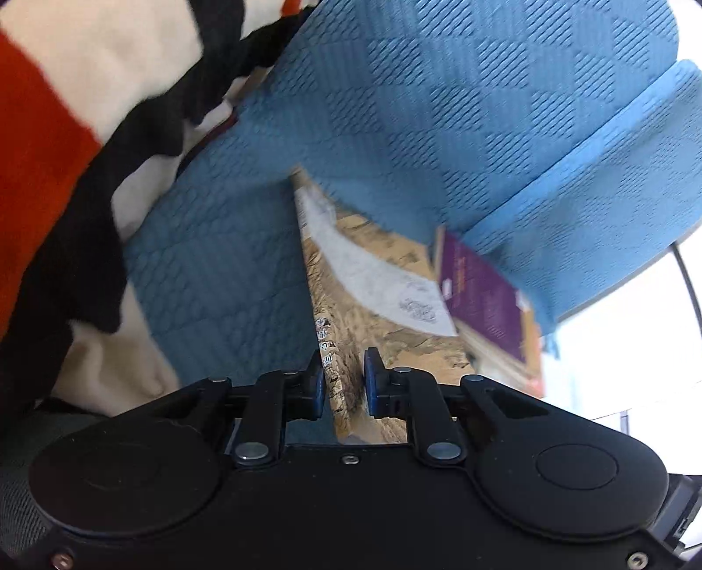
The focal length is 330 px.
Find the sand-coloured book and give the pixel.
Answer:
(386,280)

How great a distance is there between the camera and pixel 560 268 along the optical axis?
518 millimetres

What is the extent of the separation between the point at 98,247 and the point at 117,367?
2.38 inches

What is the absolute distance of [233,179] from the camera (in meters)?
0.260

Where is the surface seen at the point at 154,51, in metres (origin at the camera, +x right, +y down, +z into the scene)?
(-0.091, -0.103, 0.101)

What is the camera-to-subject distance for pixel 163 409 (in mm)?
72

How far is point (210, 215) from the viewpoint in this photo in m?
0.234

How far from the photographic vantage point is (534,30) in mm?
252

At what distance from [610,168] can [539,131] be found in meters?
0.130

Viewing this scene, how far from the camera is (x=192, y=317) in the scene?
0.195 meters

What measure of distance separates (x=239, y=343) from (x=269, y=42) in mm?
313

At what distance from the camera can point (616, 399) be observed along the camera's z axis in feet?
1.669

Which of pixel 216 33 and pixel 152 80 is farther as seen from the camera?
pixel 216 33

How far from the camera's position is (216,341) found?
19.8cm

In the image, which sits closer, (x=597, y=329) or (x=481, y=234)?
(x=481, y=234)

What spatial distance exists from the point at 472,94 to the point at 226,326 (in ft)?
1.178

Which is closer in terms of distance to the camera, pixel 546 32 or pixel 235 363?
pixel 235 363

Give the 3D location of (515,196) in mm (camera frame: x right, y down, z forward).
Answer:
(229, -117, 418)
